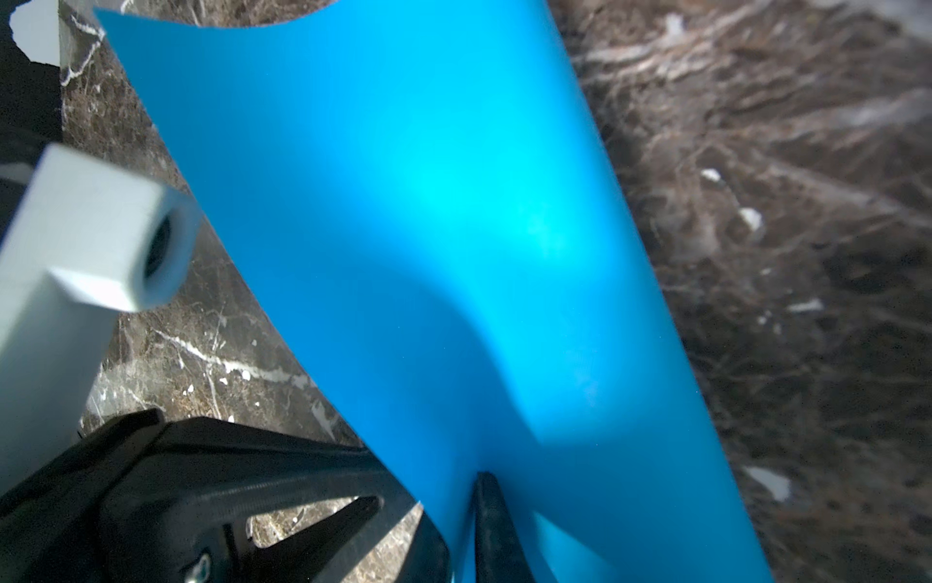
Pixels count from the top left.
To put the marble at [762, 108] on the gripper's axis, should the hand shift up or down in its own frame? up
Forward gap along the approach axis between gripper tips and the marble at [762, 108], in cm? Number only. 1.8
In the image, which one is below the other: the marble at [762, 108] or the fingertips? the fingertips
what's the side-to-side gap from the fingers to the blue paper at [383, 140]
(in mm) 21 left
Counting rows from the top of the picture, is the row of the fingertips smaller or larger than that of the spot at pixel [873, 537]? smaller
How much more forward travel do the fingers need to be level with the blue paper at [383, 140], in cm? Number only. 3.2
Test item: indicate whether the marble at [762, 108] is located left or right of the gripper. right
